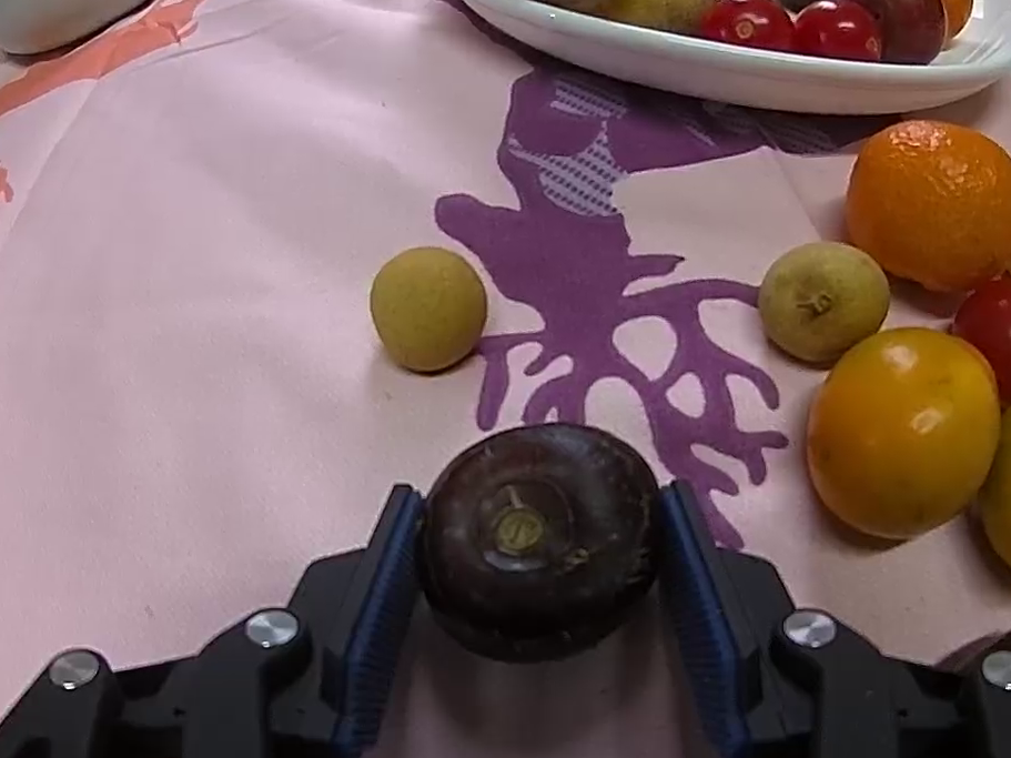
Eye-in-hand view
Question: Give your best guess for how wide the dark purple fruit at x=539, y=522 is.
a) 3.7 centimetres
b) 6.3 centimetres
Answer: a

